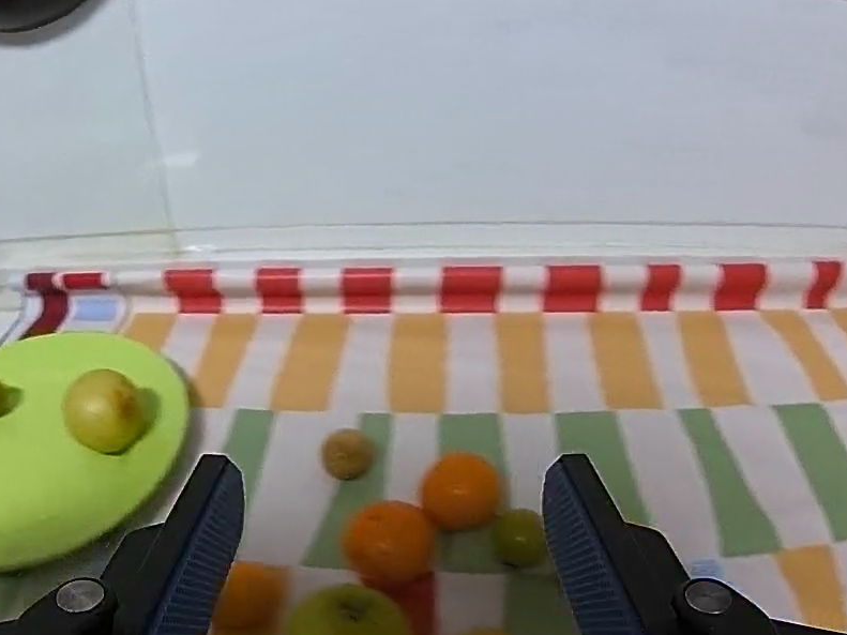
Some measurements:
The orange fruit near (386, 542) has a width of 0.040 metres.
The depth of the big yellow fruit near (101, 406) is 0.343 metres.
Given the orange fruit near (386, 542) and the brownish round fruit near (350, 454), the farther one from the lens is the brownish round fruit.
